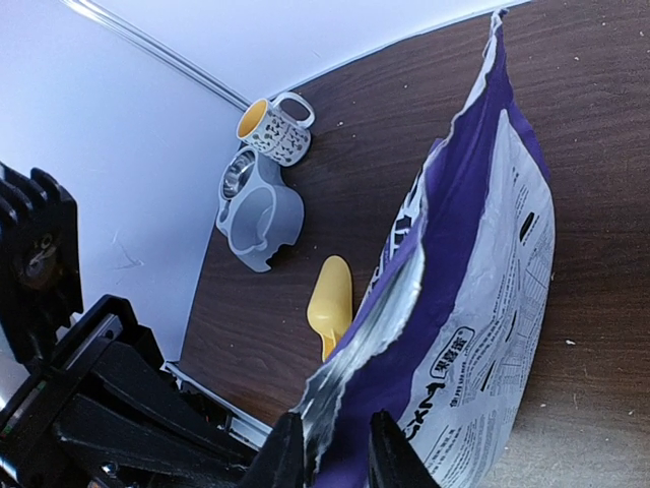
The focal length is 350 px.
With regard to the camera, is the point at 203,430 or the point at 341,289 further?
the point at 341,289

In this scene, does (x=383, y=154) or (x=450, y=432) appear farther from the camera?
(x=383, y=154)

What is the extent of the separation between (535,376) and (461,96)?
0.381 m

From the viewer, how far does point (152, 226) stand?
73.7 cm

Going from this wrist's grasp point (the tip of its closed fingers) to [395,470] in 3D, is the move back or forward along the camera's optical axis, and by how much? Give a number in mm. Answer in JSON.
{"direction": "back", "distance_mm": 31}

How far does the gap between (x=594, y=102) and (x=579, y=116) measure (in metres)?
0.031

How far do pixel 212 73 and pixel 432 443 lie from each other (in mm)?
953

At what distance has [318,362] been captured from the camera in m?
0.453

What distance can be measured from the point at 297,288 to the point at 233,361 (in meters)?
0.192

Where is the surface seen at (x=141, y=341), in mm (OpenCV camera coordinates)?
(-93, 49, 148)

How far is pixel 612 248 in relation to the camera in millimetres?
258

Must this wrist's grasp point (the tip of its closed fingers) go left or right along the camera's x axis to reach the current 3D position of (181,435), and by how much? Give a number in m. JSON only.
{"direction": "left", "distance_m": 0.052}

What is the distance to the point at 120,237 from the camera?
0.677 m

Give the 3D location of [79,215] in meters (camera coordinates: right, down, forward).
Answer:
(-0.539, -0.057, 0.605)

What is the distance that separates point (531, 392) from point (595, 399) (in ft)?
0.214

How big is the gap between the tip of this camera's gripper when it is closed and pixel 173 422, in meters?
0.055

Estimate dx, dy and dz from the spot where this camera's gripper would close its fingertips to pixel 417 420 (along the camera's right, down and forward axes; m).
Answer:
(0.032, 0.013, 0.024)

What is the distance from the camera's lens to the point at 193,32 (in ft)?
2.217

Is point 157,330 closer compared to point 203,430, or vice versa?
point 203,430

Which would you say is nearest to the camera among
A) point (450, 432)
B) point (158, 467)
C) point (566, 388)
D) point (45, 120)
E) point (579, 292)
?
point (158, 467)

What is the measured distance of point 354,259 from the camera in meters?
0.476

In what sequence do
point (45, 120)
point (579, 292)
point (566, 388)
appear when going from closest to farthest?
point (566, 388), point (579, 292), point (45, 120)

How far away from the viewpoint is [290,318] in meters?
0.518

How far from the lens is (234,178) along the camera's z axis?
2.399ft

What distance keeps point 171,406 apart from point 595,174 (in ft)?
1.341

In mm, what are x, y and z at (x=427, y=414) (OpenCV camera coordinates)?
(38, 68, 120)

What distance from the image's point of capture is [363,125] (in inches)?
22.19
